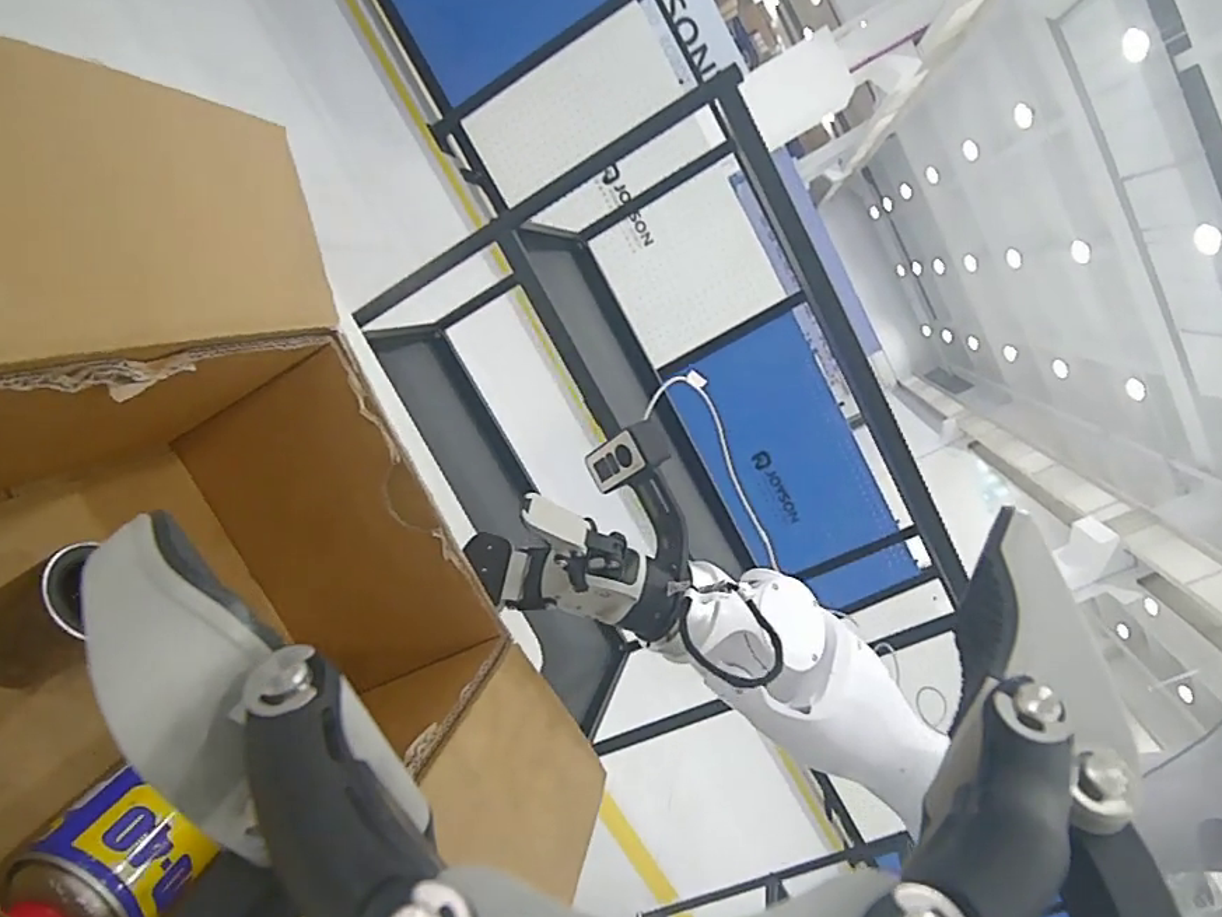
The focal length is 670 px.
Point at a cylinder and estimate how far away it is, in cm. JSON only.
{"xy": [27, 616], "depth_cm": 27.7}
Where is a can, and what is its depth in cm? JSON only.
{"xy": [104, 858], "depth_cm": 26.7}
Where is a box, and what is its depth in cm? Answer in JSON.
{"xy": [27, 198], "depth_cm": 23.6}
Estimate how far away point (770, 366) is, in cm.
310.3
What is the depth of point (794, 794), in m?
3.495
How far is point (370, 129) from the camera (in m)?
2.404
